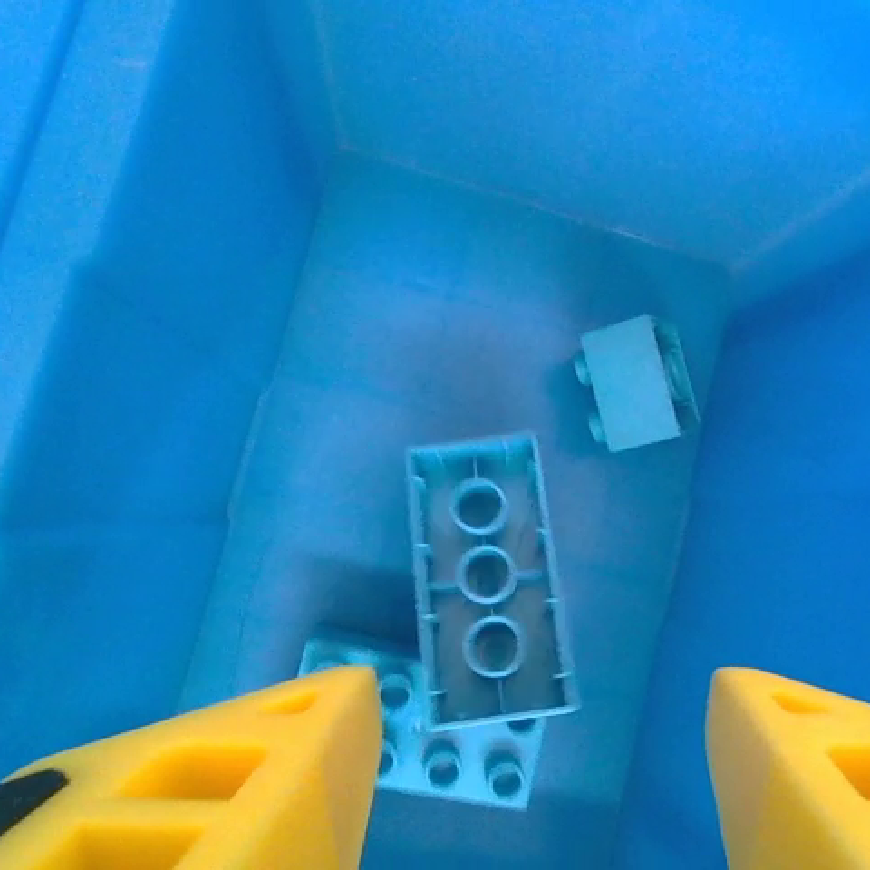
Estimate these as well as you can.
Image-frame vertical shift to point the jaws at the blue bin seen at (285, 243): up
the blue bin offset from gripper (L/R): 6.4 cm to the left
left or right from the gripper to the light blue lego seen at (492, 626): left
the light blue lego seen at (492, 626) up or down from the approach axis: down
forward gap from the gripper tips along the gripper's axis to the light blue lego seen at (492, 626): 6.5 cm
